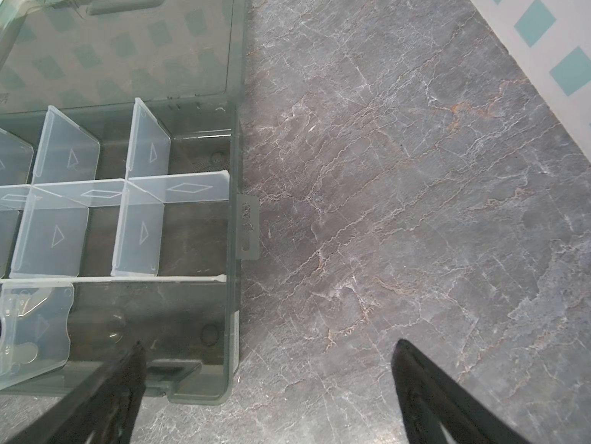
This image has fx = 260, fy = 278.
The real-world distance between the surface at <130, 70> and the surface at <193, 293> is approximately 0.233 metres.
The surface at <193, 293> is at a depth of 0.205 metres.
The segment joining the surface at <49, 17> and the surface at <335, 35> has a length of 0.345 metres.
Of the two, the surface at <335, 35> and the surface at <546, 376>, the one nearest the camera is the surface at <546, 376>.
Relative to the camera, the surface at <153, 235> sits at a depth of 0.200 metres.
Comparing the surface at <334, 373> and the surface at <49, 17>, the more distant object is the surface at <49, 17>.
